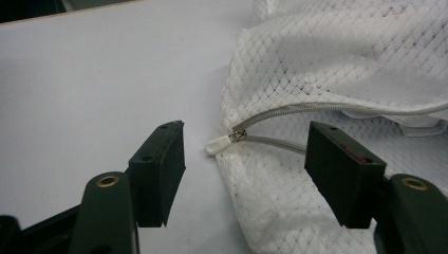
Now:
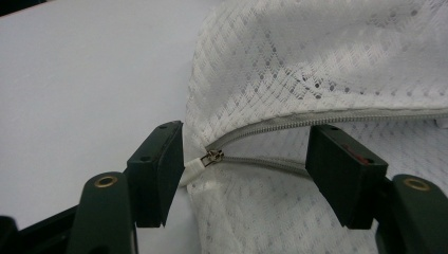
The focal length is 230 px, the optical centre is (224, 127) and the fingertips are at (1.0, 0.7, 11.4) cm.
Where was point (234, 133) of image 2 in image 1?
[257, 117]
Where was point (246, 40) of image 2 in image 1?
[272, 53]
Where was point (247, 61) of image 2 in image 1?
[270, 69]
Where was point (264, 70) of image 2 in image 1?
[282, 76]
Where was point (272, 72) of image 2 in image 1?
[287, 78]
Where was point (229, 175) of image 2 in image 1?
[249, 150]
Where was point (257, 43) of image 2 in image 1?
[279, 57]
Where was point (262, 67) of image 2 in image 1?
[280, 74]
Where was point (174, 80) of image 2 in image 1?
[204, 82]
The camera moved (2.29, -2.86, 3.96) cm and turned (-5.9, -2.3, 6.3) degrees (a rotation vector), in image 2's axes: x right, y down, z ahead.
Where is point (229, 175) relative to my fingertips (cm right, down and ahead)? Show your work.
In image 1: (249, 150)
Lens distortion: small
With the camera's turn undone = (249, 150) rotated by (5.9, 2.3, -6.3) degrees = (259, 123)
Shift in y = 123 - 175 = -52 px
Pixels from centre = 123 - 127 = -4 px
Depth = (focal length * move down - pixels from centre * move ahead) / shift = (230 * (-2.86) - (-4) * 3.96) / (-52) = (-657.8 - (-15.84)) / (-52) = -641.96 / (-52) = 12.3 cm
Right of the camera = (x - centre x) * depth / focal length = (229 - 224) * 12.3 / 230 = 0.3 cm
Down from the camera = (y - centre y) * depth / focal length = (175 - 127) * 12.3 / 230 = 2.6 cm
Offset = (right, down, depth) - fingertips = (0.3, 2.6, 12.3) - (1.0, 0.7, 11.4) = (-0.7, 1.9, 0.9) cm
Between the fingers? no
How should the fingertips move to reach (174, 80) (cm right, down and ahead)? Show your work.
In image 1: (204, 82)
Lens distortion: small
With the camera's turn undone = (204, 82) rotated by (5.9, 2.3, -6.3) degrees = (207, 59)
Shift in x = 207 - 174 = 33 px
Pixels from centre = 207 - 224 = -17 px
Depth = (focal length * move right - pixels from centre * move ahead) / shift = (230 * 2.29 - (-17) * 3.96) / 33 = (526.7 - (-67.32)) / 33 = 594.02 / 33 = 18.0 cm
Right of the camera = (x - centre x) * depth / focal length = (174 - 224) * 18.0 / 230 = -3.9 cm
Down from the camera = (y - centre y) * depth / focal length = (80 - 127) * 18.0 / 230 = -3.7 cm
Offset = (right, down, depth) - fingertips = (-3.9, -3.7, 18.0) - (1.0, 0.7, 11.4) = (-4.9, -4.4, 6.6) cm
Between the fingers? no
